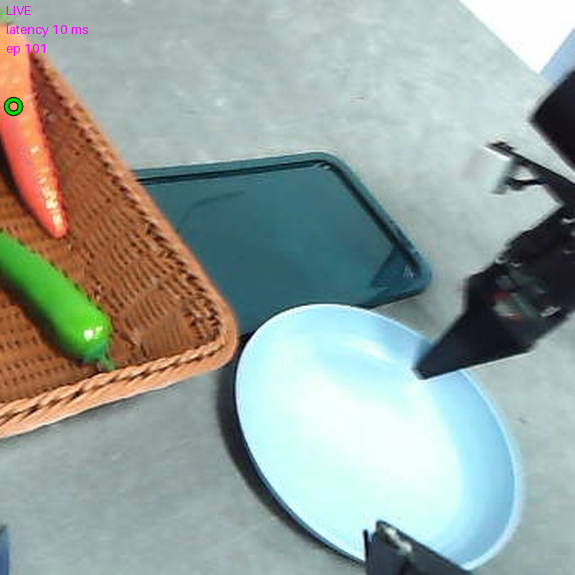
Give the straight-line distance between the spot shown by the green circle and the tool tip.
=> 16.3 inches
